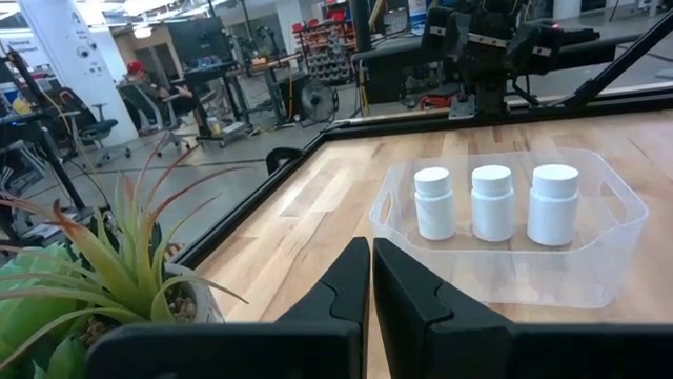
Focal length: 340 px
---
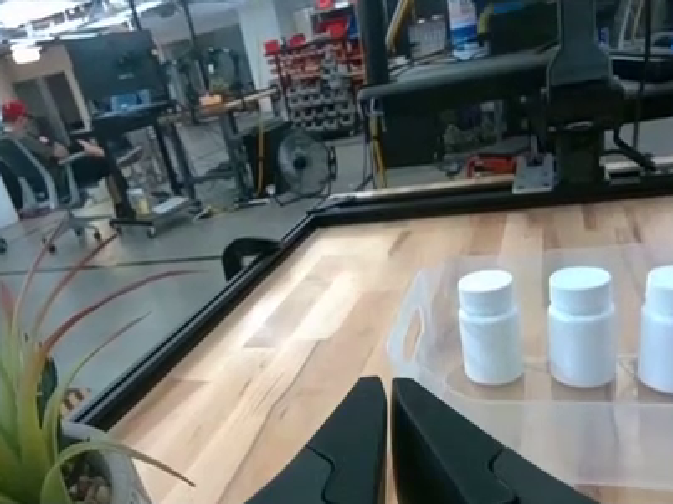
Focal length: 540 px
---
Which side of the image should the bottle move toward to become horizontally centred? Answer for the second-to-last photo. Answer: Left
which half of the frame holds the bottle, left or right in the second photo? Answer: Right
